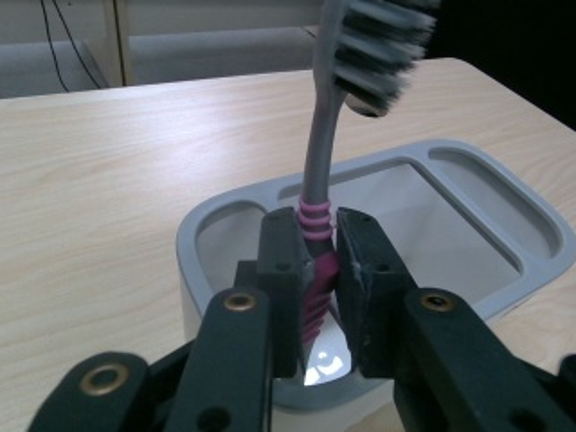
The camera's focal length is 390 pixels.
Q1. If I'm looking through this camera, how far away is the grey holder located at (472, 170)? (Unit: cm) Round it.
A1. 19 cm.

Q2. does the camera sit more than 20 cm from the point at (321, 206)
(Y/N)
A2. N.

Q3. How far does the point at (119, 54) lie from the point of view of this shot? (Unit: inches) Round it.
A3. 53 in.

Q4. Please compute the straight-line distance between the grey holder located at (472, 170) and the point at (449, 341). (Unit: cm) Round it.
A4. 14 cm.

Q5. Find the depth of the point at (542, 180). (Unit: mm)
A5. 396 mm.

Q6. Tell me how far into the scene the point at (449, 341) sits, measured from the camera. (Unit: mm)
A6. 62 mm.

